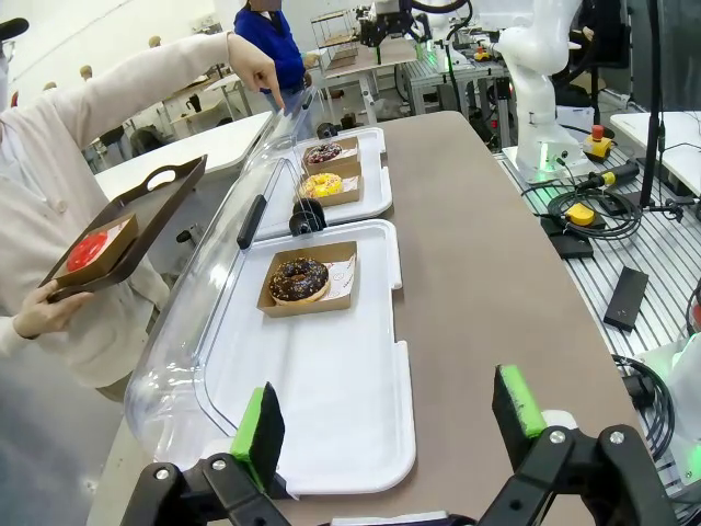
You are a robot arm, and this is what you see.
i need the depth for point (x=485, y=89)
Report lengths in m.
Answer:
2.48
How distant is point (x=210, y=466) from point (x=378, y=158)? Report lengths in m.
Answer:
0.86
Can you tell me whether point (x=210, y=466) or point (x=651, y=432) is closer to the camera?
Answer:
point (x=210, y=466)
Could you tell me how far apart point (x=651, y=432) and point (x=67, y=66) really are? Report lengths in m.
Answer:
5.67
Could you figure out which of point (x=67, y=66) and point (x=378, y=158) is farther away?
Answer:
point (x=67, y=66)
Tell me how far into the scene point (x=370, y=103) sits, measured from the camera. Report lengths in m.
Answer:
2.40
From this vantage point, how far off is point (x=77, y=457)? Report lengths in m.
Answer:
1.45
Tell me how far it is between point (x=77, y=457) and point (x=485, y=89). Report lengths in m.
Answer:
3.31
